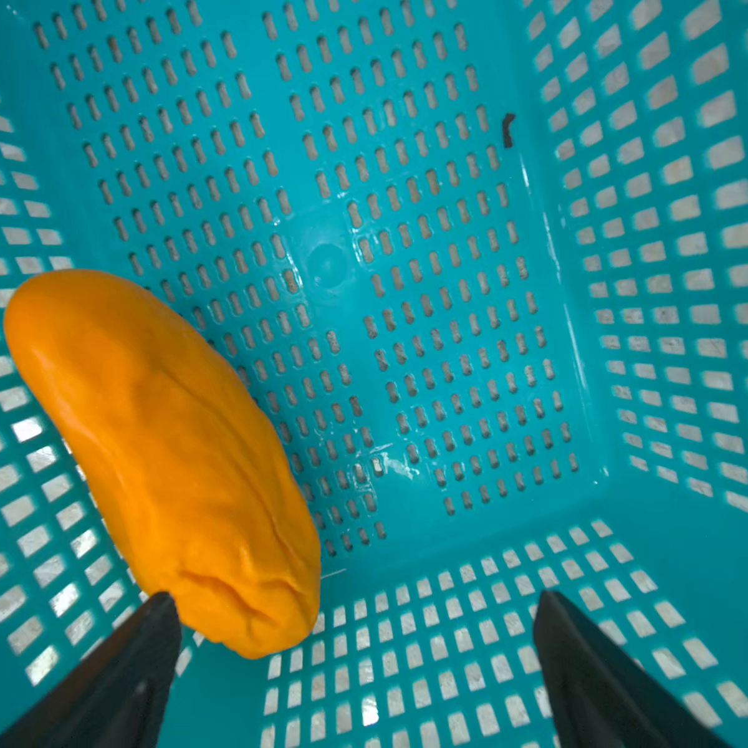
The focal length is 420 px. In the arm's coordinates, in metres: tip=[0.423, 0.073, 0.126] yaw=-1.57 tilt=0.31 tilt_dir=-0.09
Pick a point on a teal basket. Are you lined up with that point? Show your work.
Teal basket: at (566, 255)
Going straight down, the gripper lands at: (360, 447)
Error right in the image: about 0.090 m
Error up in the image: about 0.085 m
Image right, in the arm's axes = (cos(yaw), sin(yaw)) = (cos(-1.57), sin(-1.57)) = (0.001, -1.000)
Image up, in the arm's axes = (-sin(yaw), cos(yaw)) = (1.000, 0.001)
Move = error right * image right + error up * image up = 0.090 * (0.001, -1.000) + 0.085 * (1.000, 0.001) = (0.085, -0.090) m
Target = tip + move = (0.423, 0.073) + (0.085, -0.090) = (0.508, -0.017) m
Distance to move = sqrt(0.085^2 + (-0.090)^2) = 0.124 m
Lined up (within 0.02 m)? 0.124 >= 0.02, so no
